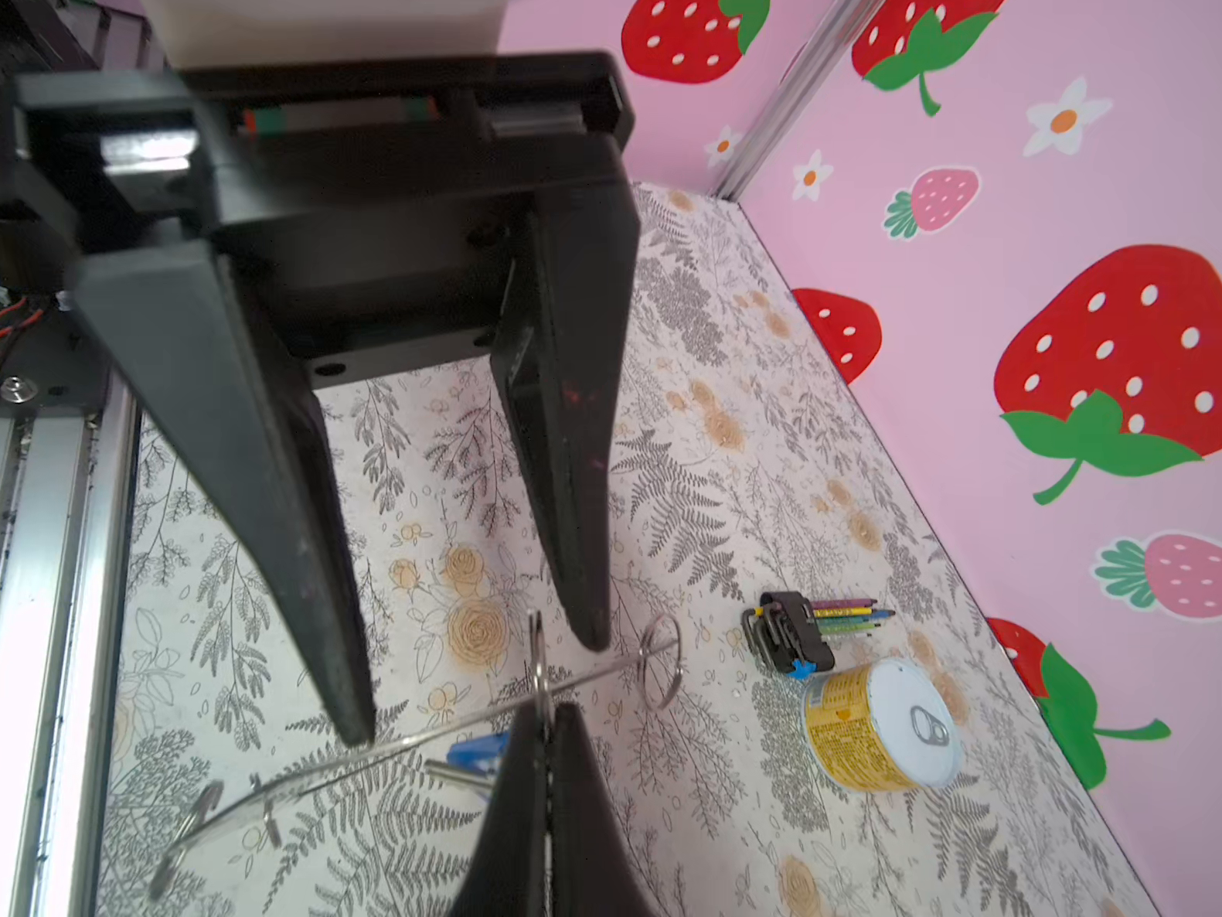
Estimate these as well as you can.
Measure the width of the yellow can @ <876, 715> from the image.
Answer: The yellow can @ <876, 715> has a width of 9.5 cm.
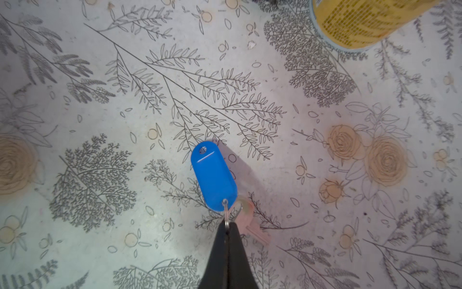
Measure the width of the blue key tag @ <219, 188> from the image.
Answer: The blue key tag @ <219, 188> has a width of 2.2 cm.
